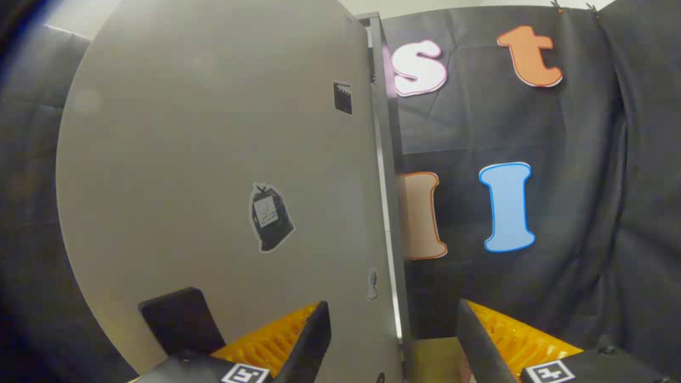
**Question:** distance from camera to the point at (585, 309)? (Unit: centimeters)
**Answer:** 55.3

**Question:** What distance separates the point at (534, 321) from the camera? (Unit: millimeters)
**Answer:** 647

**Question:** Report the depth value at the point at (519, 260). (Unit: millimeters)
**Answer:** 672

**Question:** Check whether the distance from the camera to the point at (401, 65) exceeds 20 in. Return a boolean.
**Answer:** true

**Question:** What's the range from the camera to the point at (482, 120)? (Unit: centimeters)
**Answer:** 70.0

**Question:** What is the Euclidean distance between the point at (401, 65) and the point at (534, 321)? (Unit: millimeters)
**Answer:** 1078

